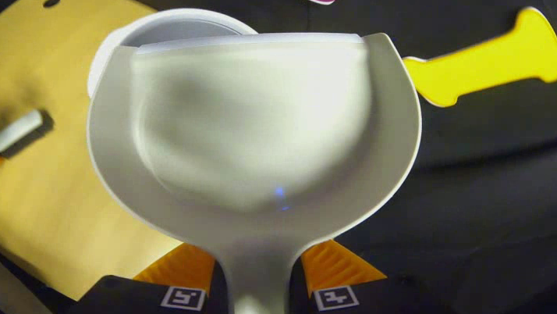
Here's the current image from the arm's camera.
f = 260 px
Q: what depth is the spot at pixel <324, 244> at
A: approx. 0.125 m
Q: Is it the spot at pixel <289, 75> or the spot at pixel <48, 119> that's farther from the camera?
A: the spot at pixel <48, 119>
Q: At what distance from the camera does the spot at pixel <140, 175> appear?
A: approx. 0.149 m
